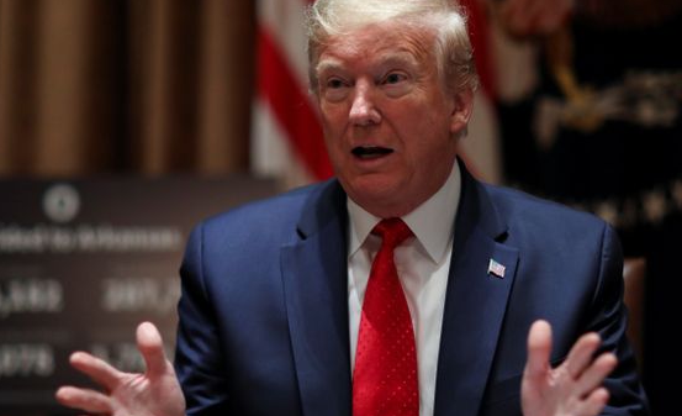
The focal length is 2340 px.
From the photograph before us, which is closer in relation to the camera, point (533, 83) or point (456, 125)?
point (456, 125)

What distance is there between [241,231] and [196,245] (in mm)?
96

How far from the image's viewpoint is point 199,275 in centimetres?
466

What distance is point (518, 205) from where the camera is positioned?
477cm

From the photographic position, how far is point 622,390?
4.26 metres

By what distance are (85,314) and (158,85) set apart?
1.57m

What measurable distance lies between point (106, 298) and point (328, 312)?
329cm

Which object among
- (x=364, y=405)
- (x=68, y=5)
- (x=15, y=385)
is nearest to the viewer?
(x=364, y=405)

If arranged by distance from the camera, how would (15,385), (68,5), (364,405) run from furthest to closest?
(68,5) > (15,385) > (364,405)

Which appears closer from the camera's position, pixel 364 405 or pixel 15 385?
pixel 364 405

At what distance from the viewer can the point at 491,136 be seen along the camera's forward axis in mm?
8287

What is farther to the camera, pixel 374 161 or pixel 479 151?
pixel 479 151

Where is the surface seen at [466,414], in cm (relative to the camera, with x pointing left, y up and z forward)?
(-22, -36, 412)

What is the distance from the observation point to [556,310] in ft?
14.2

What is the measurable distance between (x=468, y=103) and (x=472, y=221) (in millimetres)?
347

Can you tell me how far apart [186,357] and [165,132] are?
4.39 metres

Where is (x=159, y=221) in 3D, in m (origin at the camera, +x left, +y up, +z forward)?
(0.59, -0.04, 7.59)

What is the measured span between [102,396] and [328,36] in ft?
3.73

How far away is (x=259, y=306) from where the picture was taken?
14.7ft

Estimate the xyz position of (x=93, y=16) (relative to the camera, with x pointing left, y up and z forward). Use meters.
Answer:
(0.94, 0.73, 8.90)

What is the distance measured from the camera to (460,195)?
4694 millimetres

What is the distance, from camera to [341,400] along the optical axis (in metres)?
4.20

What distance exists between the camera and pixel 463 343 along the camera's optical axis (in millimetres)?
4226
